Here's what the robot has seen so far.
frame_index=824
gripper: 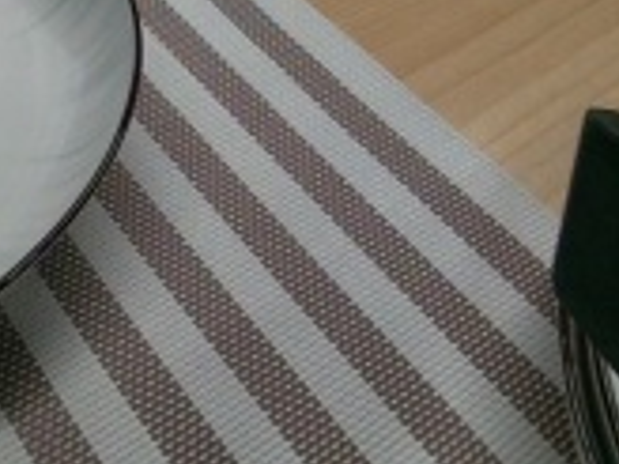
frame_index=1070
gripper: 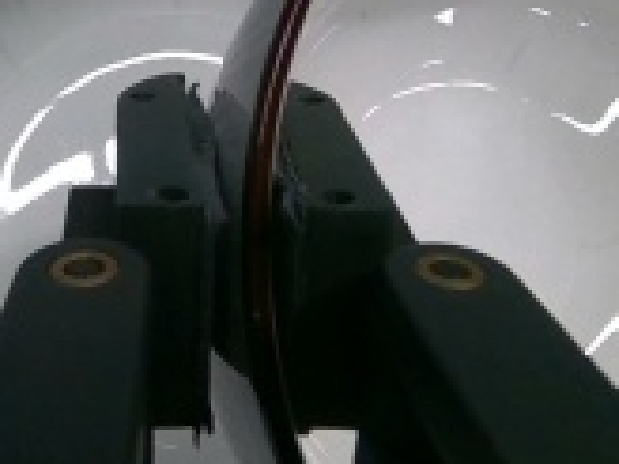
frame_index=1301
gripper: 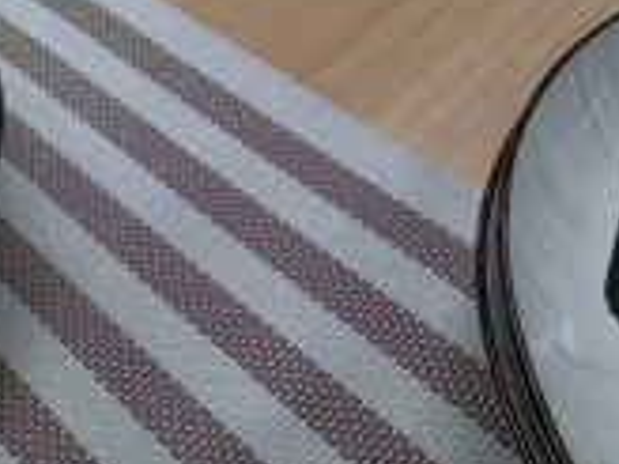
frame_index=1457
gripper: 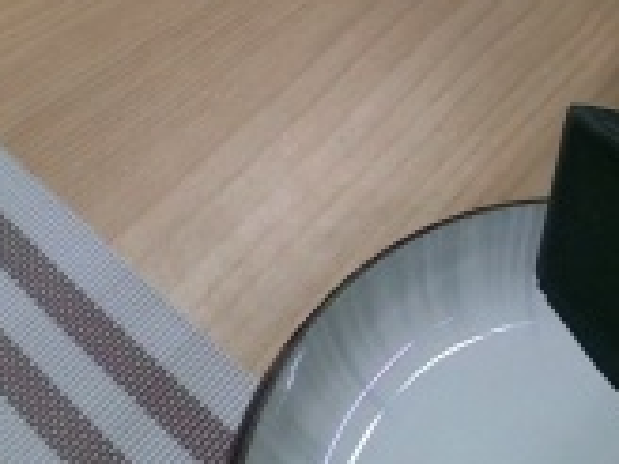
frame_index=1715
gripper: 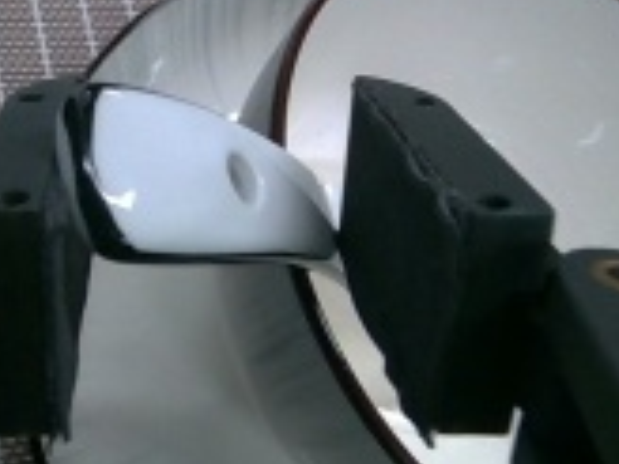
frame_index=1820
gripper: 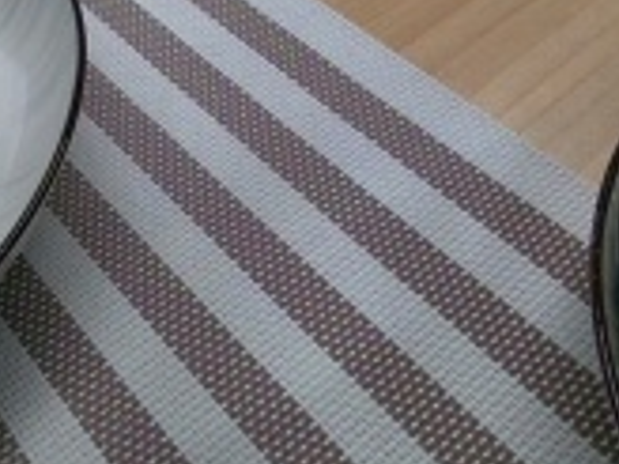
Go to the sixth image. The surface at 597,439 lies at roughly 158 millimetres from the camera.
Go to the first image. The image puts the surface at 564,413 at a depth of 191 millimetres.
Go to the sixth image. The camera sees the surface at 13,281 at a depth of 169 millimetres.
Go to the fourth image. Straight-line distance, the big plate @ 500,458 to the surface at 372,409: 32 millimetres.
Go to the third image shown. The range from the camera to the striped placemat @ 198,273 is 184 millimetres.
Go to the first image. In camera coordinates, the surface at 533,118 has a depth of 239 millimetres.
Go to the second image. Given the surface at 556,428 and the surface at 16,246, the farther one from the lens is the surface at 16,246.
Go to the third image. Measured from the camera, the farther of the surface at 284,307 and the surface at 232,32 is the surface at 232,32.
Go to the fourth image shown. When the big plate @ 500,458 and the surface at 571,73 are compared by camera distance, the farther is the surface at 571,73.
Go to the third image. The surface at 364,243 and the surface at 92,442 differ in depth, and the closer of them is the surface at 92,442.
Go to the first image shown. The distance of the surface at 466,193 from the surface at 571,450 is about 66 millimetres.
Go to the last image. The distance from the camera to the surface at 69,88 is 158 millimetres.
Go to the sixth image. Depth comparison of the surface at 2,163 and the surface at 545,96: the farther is the surface at 545,96.
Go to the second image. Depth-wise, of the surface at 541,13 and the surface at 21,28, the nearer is the surface at 541,13.
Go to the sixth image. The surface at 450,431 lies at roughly 157 millimetres from the camera.
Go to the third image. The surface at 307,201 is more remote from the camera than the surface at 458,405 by 27 millimetres.
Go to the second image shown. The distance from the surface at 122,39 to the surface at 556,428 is 166 millimetres.
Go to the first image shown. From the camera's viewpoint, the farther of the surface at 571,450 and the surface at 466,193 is the surface at 466,193.
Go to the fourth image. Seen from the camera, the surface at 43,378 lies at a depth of 205 millimetres.
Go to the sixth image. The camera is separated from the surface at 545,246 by 180 millimetres.
